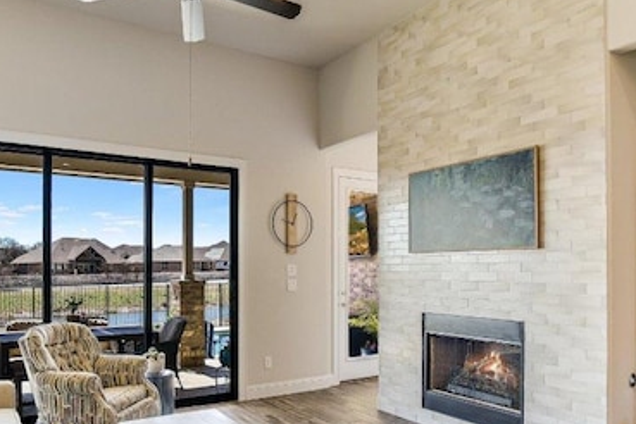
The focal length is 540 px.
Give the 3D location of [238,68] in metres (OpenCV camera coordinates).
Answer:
(-0.84, -1.48, 5.82)

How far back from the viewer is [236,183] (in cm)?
574

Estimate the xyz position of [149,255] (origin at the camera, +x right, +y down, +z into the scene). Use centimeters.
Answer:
(-165, 44, 523)

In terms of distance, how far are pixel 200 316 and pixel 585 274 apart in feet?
11.9

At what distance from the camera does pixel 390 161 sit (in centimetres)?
516

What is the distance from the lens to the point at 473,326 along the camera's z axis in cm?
420

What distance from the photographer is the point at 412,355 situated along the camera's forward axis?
4713 millimetres

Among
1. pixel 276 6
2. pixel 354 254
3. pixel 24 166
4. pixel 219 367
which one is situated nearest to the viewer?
pixel 276 6

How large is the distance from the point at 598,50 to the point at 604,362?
6.36 ft

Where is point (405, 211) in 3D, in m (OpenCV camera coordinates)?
(0.78, 0.01, 4.94)

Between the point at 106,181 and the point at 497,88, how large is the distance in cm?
351

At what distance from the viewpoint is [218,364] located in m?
5.57

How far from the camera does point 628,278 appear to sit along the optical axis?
351 centimetres

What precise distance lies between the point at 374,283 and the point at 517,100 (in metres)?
3.47

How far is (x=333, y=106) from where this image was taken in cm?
615

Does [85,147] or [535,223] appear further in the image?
[85,147]

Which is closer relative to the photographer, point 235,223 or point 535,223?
point 535,223

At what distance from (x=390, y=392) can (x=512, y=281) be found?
1681mm

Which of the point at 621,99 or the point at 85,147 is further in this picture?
the point at 85,147

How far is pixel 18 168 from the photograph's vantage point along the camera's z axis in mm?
4688

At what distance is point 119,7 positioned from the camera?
15.9ft

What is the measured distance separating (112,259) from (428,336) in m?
2.99

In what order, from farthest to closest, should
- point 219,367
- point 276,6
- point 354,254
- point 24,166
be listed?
1. point 354,254
2. point 219,367
3. point 24,166
4. point 276,6
